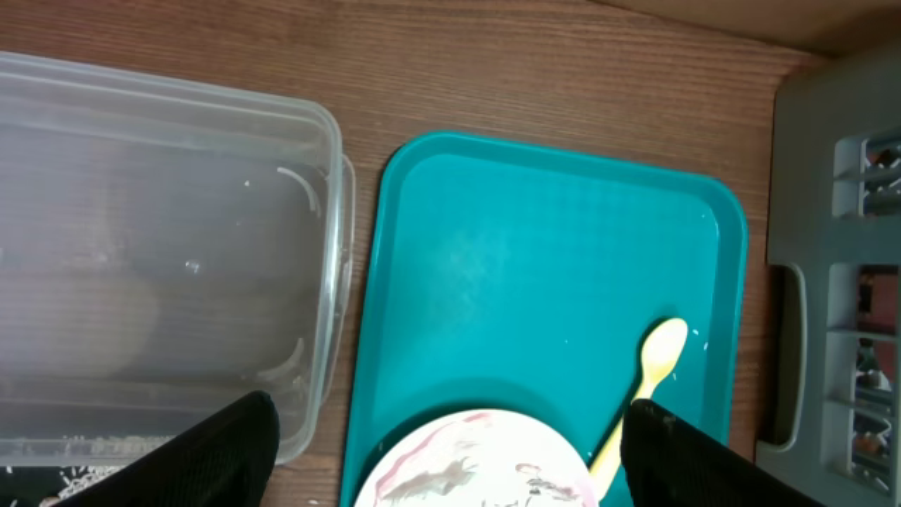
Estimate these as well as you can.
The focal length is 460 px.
Operator: How much up or down, in end-effector terms, separates the jaws' aim from the soiled bowl at 486,458?
[1] 201 millimeters down
[2] 201 millimeters up
Robot: [1]
Operator: How far should the hand move laterally to line up with the yellow spoon at 662,349?
[1] 169 millimeters left
[2] 169 millimeters right
Robot: [2]
Operator: How far ahead, along the approach direction, is the yellow spoon at 662,349 from the gripper fingers?
[1] 58 millimeters
[2] 225 millimeters
[3] 29 millimeters
[4] 114 millimeters
Robot: [2]
Operator: To get my fingers lined up with the soiled bowl at 486,458, which way and how far do I move sideways?
[1] 25 millimeters left
[2] 25 millimeters right
Robot: [2]
Operator: How far ahead along the tool axis is the soiled bowl at 486,458 from the TCP?
[1] 46 millimeters
[2] 157 millimeters
[3] 85 millimeters
[4] 290 millimeters
Robot: [2]
